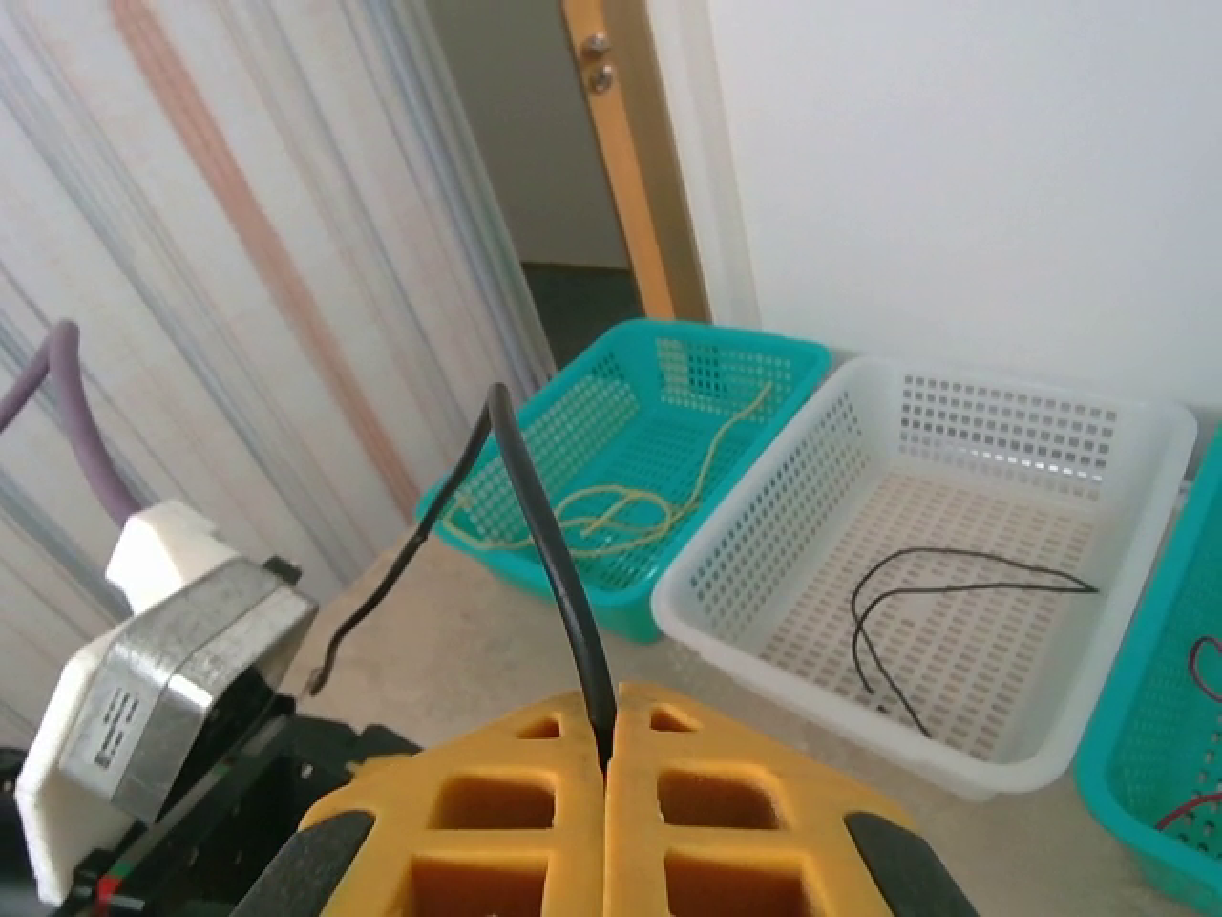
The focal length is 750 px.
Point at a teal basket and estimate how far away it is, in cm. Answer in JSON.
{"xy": [634, 411], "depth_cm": 86.7}
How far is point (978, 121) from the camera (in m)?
0.588
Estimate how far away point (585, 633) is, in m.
0.088
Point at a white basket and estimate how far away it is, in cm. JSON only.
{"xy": [902, 457], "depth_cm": 69.5}
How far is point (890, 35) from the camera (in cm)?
58.8
